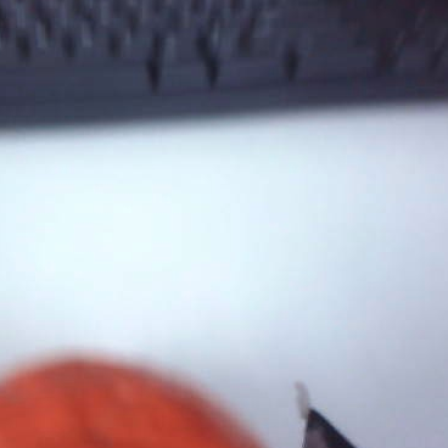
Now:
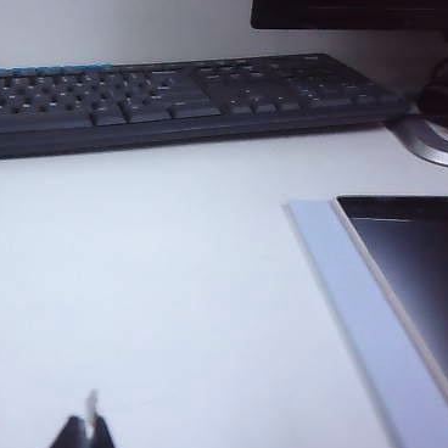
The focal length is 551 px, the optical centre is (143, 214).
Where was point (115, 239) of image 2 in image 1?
[186, 357]
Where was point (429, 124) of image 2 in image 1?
out of view
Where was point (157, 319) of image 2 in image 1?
out of view
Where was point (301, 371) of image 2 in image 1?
out of view
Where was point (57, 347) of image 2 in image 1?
out of view
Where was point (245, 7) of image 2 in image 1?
out of view
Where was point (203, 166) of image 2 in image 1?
[342, 169]
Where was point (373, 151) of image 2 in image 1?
out of view
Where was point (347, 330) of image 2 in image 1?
out of view
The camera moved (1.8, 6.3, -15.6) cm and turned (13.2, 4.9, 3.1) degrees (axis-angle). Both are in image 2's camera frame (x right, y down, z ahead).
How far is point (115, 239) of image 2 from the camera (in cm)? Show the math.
In image 1: (186, 357)
Lens distortion: small
Without the rotation = (186, 357) rotated by (-13.2, -4.9, -3.1) degrees = (152, 501)
Parallax in y = 501 − 239 = 262 px
Pixels from centre = 501 − 214 = 287 px
Depth = (focal length × move down − pixels from centre × move ahead) ÷ parallax = (551 × 6.3 − 287 × (-15.6)) ÷ 262 = (3471.3 − (-4477.2)) ÷ 262 = 7948.5 ÷ 262 = 30.3 cm
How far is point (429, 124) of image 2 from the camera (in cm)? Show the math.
In image 1: out of view, so can't triangulate
Depth by eye ≈ 44.3 cm
